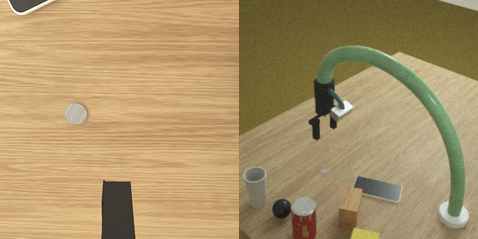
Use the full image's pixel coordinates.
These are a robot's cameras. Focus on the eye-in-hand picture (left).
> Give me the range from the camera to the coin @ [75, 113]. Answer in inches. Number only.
12.5
